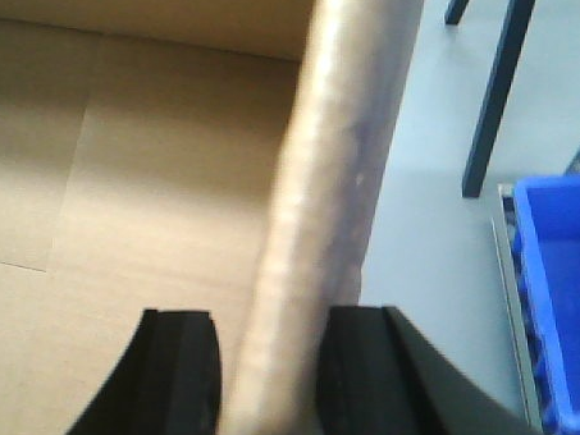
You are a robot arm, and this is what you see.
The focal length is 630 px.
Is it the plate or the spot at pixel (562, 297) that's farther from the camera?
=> Not in the image
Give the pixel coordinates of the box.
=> (345, 134)
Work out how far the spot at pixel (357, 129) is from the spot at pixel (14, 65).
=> ~30.1 cm
